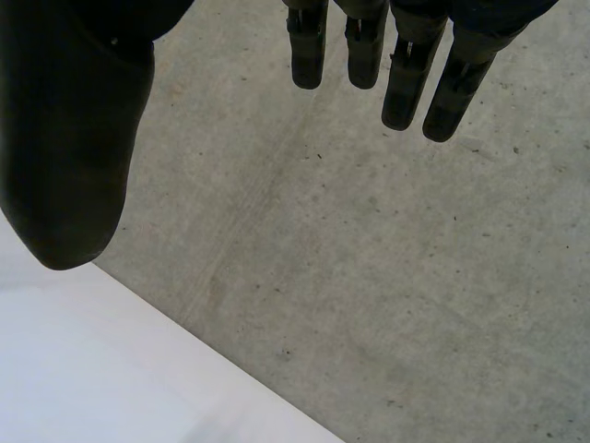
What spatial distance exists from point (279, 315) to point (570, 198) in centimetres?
53.7

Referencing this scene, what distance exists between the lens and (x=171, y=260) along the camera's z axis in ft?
2.418

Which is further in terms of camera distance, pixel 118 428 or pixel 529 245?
pixel 529 245

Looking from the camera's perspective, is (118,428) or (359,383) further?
(359,383)

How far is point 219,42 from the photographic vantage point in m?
0.729

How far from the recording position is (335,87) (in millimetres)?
680

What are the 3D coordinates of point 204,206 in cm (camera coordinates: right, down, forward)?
(-17.5, -2.4, 72.6)

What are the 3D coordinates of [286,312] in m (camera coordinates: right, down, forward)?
(-0.010, 0.177, 0.686)

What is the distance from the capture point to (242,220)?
709mm

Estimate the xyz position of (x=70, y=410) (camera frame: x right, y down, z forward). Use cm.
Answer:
(-25.7, 22.2, 41.7)

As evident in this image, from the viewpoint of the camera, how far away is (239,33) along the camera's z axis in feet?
2.367

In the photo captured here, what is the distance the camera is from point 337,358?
2.178 feet

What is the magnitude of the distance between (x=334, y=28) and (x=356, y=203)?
1.101 feet

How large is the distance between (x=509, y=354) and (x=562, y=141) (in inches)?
14.47

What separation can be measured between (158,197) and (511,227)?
0.664 m

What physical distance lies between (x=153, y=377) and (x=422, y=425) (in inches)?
18.24

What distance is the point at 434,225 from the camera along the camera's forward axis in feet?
2.088

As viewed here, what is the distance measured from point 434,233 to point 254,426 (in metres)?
0.436

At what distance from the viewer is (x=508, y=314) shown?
1.997 ft

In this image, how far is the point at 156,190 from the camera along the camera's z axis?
74.8 cm
